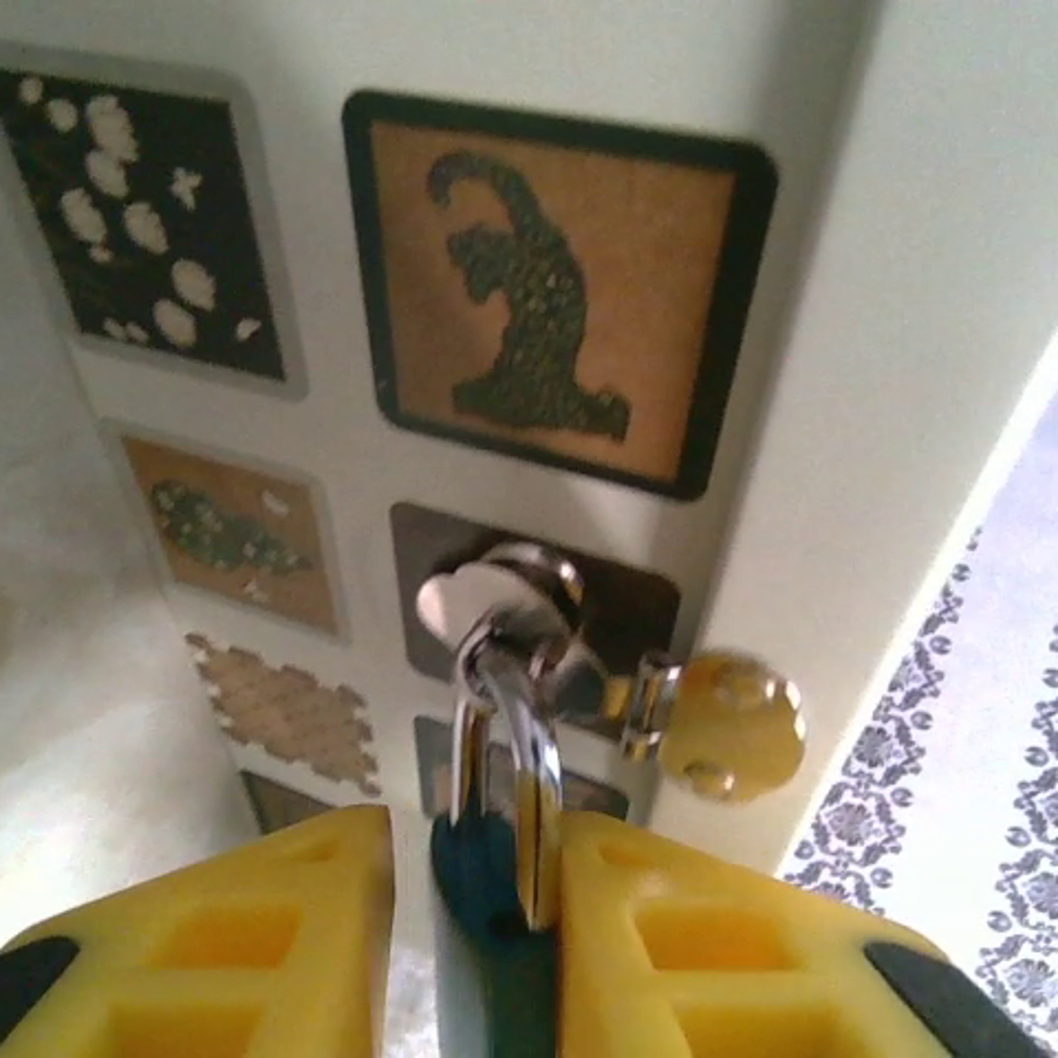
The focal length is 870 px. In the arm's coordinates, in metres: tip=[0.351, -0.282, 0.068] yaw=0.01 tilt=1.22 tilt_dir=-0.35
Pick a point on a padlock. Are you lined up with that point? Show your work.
Padlock: at (497, 937)
Going straight down, the gripper lands at: (76, 699)
Offset right in the picture ≈ -0.011 m (measured in the arm's xy plane; from this camera angle, the point appears right of the landing spot)
Offset up in the picture ≈ 0.010 m (measured in the arm's xy plane; from this camera angle, the point appears below the landing spot)
Picture right, in the arm's axes = (cos(yaw), sin(yaw)) = (cos(0.01), sin(0.01)) = (1.000, 0.010)
Picture up, in the arm's axes = (-sin(yaw), cos(yaw)) = (-0.010, 1.000)
Move = offset right × picture right + offset up × picture up = -0.011 × (1.000, 0.010) + 0.010 × (-0.010, 1.000) = (-0.011, 0.010) m
New position = tip + move = (0.351, -0.282) + (-0.011, 0.010) = (0.340, -0.272) m
Distance to move = √((-0.011)² + 0.010²) = 0.015 m
Lined up (within 0.02 m)? 0.015 < 0.02, so yes
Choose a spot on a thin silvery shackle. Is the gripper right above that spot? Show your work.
Thin silvery shackle: at (521, 761)
Going straight down, the gripper lands at: (76, 699)
Offset right in the picture ≈ -0.001 m
Offset up in the picture ≈ 0.024 m (measured in the arm's xy plane; from this camera angle, the point appears below the landing spot)
Picture right, in the arm's axes = (cos(yaw), sin(yaw)) = (cos(0.01), sin(0.01)) = (1.000, 0.010)
Picture up, in the arm's axes = (-sin(yaw), cos(yaw)) = (-0.010, 1.000)
Move = offset right × picture right + offset up × picture up = -0.001 × (1.000, 0.010) + 0.024 × (-0.010, 1.000) = (-0.001, 0.024) m
New position = tip + move = (0.351, -0.282) + (-0.001, 0.024) = (0.350, -0.258) m
Distance to move = √((-0.001)² + 0.024²) = 0.024 m
Lined up (within 0.02 m)? 0.024 ≥ 0.02, so no
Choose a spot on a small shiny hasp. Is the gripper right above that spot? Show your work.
Small shiny hasp: at (499, 591)
Going straight down, the gripper lands at: (76, 699)
Offset right in the picture ≈ 0.010 m
Offset up in the picture ≈ 0.031 m
Picture right, in the arm's axes = (cos(yaw), sin(yaw)) = (cos(0.01), sin(0.01)) = (1.000, 0.010)
Picture up, in the arm's axes = (-sin(yaw), cos(yaw)) = (-0.010, 1.000)
Move = offset right × picture right + offset up × picture up = 0.010 × (1.000, 0.010) + 0.031 × (-0.010, 1.000) = (0.010, 0.031) m
New position = tip + move = (0.351, -0.282) + (0.010, 0.031) = (0.361, -0.251) m
Distance to move = √(0.010² + 0.031²) = 0.033 m
Lined up (within 0.02 m)? 0.033 ≥ 0.02, so no
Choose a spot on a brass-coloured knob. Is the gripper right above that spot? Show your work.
Brass-coloured knob: at (735, 724)
Going straight down, the gripper lands at: (76, 699)
Offset right in the picture ≈ 0.007 m
Offset up in the picture ≈ 0.028 m (measured in the arm's xy plane; from this camera angle, the point appears below the landing spot)
Picture right, in the arm's axes = (cos(yaw), sin(yaw)) = (cos(0.01), sin(0.01)) = (1.000, 0.010)
Picture up, in the arm's axes = (-sin(yaw), cos(yaw)) = (-0.010, 1.000)
Move = offset right × picture right + offset up × picture up = 0.007 × (1.000, 0.010) + 0.028 × (-0.010, 1.000) = (0.007, 0.028) m
New position = tip + move = (0.351, -0.282) + (0.007, 0.028) = (0.358, -0.254) m
Distance to move = √(0.007² + 0.028²) = 0.029 m
Lined up (within 0.02 m)? 0.029 ≥ 0.02, so no
